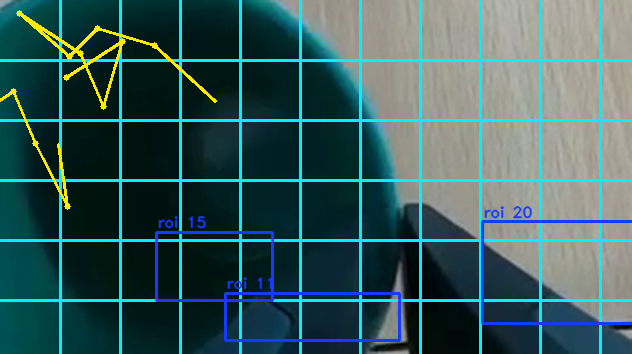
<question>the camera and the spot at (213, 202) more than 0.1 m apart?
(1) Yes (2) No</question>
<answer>1</answer>
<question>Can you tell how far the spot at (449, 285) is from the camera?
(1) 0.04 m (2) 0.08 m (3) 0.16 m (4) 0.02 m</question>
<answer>2</answer>
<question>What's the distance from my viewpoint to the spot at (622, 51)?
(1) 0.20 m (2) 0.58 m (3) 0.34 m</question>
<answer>1</answer>
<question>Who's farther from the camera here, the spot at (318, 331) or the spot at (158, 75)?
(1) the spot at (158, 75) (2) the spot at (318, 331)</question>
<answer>1</answer>
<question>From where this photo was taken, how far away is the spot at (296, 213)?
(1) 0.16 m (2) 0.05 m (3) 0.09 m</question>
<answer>1</answer>
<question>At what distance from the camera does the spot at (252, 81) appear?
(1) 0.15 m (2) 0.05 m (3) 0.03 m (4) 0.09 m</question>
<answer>1</answer>
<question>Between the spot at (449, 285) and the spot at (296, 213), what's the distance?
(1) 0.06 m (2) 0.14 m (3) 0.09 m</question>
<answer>3</answer>
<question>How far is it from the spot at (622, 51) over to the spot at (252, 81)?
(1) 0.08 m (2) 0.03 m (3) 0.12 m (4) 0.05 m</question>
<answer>3</answer>
